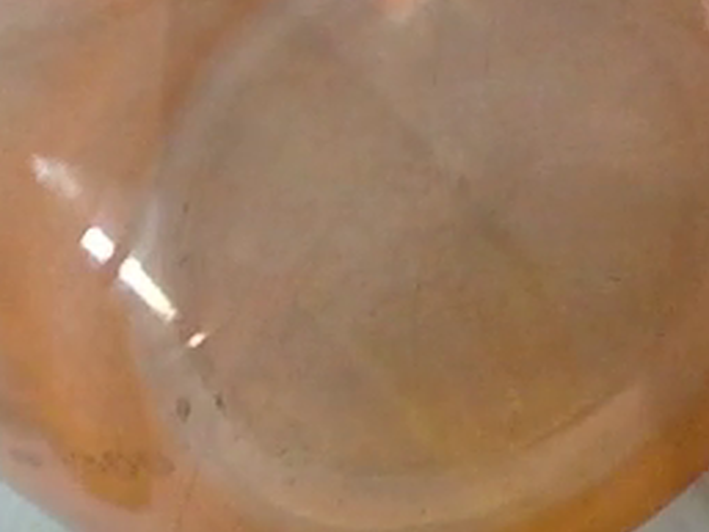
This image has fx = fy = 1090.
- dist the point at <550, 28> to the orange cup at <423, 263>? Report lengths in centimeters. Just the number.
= 3.3
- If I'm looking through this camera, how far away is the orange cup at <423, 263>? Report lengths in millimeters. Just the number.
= 129
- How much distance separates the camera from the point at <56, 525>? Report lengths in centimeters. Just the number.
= 14.0
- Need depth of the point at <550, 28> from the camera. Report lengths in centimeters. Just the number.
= 13.2
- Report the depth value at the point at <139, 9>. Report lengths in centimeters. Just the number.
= 17.2
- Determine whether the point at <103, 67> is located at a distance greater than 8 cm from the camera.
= Yes.
